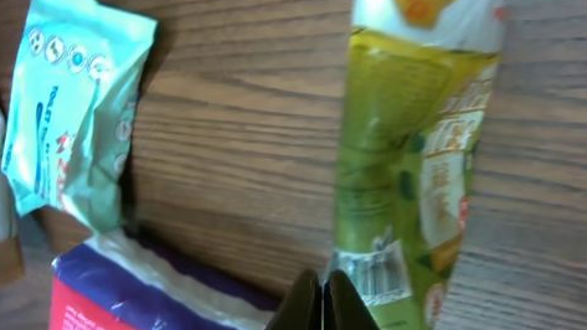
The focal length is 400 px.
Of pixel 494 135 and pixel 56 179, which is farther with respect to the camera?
pixel 56 179

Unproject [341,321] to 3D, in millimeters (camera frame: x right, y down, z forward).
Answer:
(8, 26, 69)

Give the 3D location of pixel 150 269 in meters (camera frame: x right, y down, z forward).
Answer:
(-0.070, 0.052, 0.207)

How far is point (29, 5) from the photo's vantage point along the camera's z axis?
0.233 metres

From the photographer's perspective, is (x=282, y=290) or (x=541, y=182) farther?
(x=282, y=290)

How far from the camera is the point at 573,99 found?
0.146 m

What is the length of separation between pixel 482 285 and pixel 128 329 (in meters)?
0.160

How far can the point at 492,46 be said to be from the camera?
109mm

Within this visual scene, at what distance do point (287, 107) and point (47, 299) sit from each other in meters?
0.232

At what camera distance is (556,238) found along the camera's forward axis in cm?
16.2

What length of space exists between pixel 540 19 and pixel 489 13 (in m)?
0.060

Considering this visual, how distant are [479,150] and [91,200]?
18.9 cm

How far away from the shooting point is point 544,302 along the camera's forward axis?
170 mm

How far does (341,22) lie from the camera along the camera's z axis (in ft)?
0.561

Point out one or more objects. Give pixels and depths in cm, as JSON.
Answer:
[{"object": "green packet", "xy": [417, 147], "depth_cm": 13.0}, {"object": "teal packet", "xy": [73, 109], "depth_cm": 19.9}, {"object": "purple packet", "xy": [139, 308], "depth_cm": 19.0}]

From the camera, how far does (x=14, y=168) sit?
0.741ft

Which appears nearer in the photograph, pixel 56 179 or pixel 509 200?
pixel 509 200

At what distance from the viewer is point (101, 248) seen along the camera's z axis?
0.207m
